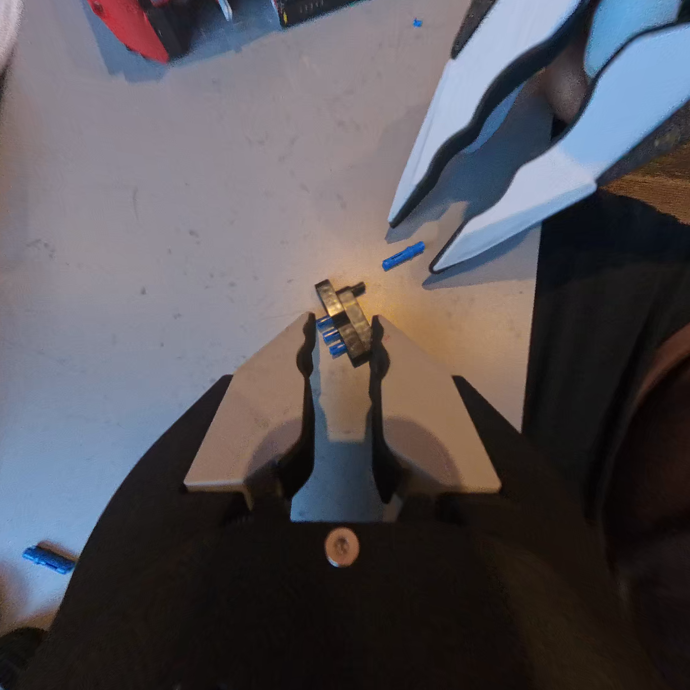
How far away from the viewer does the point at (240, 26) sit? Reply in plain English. The point at (240, 26) is at a depth of 18.1 centimetres.
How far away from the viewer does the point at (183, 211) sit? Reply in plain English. The point at (183, 211) is at a depth of 16.8 centimetres.
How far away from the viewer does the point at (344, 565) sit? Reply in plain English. The point at (344, 565) is at a depth of 5.1 centimetres.
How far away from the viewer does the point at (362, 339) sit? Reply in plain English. The point at (362, 339) is at a depth of 14.7 centimetres.
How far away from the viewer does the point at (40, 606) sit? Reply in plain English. The point at (40, 606) is at a depth of 14.3 centimetres.
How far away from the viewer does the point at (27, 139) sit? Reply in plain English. The point at (27, 139) is at a depth of 17.6 centimetres.
